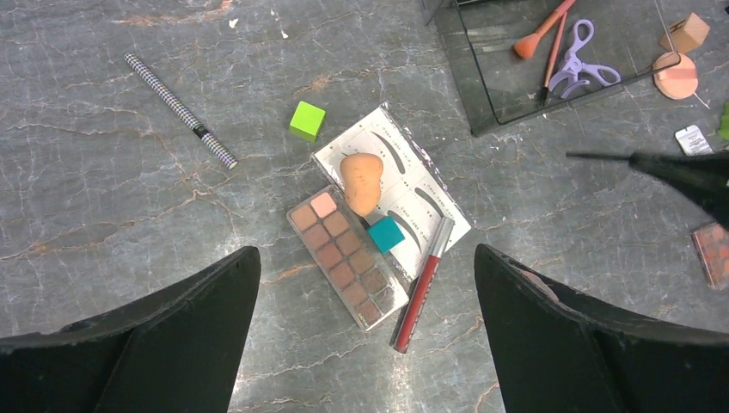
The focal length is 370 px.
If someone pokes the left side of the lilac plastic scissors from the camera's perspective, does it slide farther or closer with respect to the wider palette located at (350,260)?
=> farther
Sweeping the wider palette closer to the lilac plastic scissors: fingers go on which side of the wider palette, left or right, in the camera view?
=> left
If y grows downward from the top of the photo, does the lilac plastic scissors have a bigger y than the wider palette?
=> no
